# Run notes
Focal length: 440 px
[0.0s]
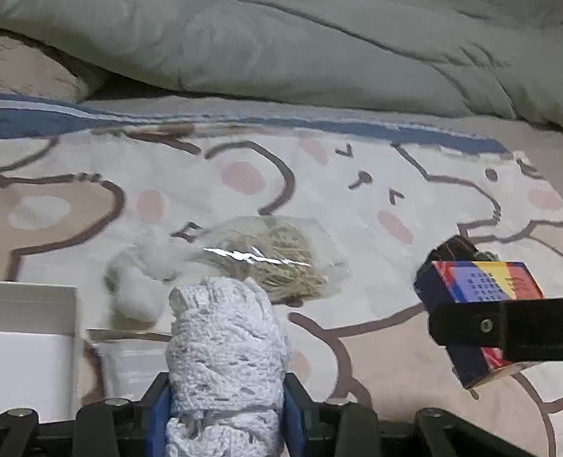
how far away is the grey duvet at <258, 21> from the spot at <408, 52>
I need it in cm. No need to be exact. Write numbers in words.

twenty-eight centimetres

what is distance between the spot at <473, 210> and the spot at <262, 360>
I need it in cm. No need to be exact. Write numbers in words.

forty-eight centimetres

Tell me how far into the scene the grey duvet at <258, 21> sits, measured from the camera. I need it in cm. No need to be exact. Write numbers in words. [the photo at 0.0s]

sixty-eight centimetres

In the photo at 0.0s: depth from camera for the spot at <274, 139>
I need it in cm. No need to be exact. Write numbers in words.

fifty-two centimetres

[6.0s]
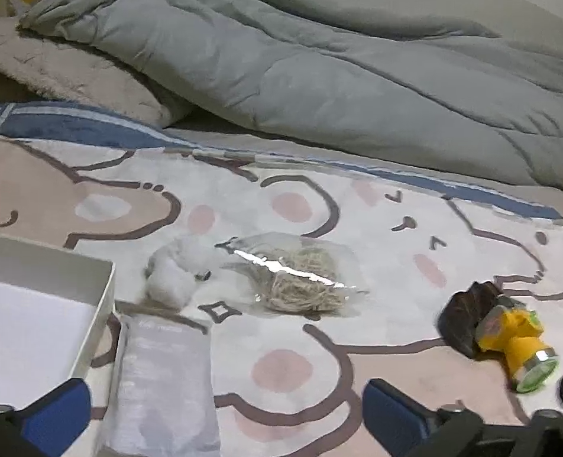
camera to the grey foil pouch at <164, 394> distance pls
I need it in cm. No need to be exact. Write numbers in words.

twenty-seven centimetres

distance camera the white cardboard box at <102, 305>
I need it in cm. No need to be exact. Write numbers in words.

twenty-nine centimetres

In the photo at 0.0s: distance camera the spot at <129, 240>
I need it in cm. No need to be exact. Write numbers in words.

thirty-nine centimetres

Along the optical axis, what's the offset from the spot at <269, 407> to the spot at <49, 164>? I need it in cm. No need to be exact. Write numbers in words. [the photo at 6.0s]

twenty-one centimetres

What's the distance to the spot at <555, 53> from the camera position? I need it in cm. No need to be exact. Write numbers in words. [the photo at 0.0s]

ninety-three centimetres

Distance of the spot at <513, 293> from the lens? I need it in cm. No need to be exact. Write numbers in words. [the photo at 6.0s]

forty-six centimetres

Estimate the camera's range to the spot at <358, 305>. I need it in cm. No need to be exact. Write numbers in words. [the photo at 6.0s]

forty-one centimetres

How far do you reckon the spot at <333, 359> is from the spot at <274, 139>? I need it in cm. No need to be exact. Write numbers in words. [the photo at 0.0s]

twenty-eight centimetres

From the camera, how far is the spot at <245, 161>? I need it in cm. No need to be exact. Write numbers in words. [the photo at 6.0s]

fifty-five centimetres

